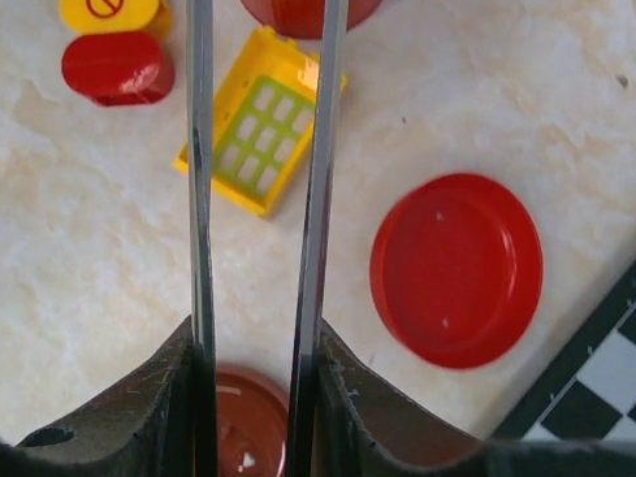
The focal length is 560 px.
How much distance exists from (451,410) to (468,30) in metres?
0.240

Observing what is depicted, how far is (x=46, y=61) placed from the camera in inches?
14.32

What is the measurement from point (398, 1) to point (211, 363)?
0.309 meters

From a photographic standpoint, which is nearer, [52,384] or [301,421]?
[301,421]

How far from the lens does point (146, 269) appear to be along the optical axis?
363 millimetres

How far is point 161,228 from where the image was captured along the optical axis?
36.3cm

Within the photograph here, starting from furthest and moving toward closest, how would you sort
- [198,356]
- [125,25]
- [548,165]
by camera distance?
[548,165] → [125,25] → [198,356]

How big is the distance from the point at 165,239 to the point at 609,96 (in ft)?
0.961

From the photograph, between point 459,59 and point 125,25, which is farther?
point 459,59

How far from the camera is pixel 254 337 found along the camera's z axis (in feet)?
1.189

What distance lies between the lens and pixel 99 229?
0.363 metres

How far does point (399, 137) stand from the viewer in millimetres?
362

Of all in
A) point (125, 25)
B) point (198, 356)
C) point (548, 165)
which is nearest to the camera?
point (198, 356)

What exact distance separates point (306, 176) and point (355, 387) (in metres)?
0.278

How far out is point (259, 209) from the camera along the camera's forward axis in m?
0.328

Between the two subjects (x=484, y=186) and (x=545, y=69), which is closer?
(x=484, y=186)

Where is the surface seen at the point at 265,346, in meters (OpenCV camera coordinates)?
(-0.034, 0.070, 0.362)

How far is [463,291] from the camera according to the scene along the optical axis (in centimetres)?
35.3

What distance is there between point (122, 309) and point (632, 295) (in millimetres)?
314

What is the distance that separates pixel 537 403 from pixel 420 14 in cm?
24.9

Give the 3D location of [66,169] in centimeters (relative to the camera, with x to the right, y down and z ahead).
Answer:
(-16.8, -4.6, 36.4)

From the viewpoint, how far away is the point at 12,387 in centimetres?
36.4

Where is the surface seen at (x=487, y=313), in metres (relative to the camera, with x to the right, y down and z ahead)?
(0.102, 0.046, 0.351)
